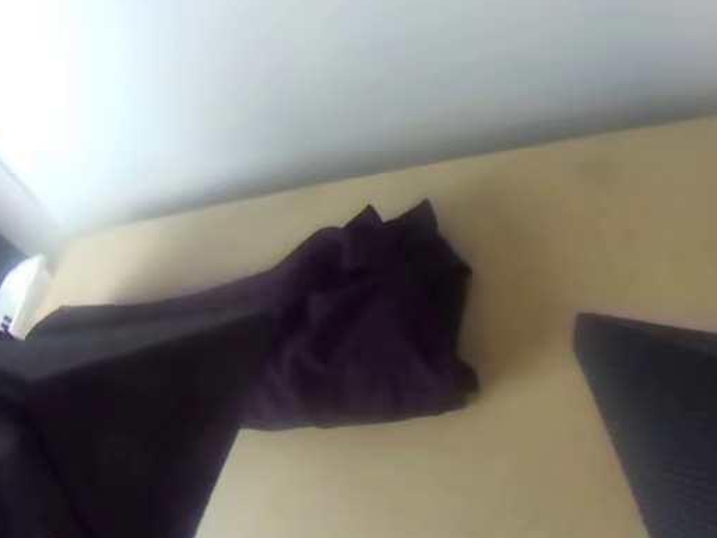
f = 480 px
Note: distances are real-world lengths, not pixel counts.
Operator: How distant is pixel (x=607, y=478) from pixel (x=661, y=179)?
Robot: About 0.241 metres.
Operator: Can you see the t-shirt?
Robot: Yes.
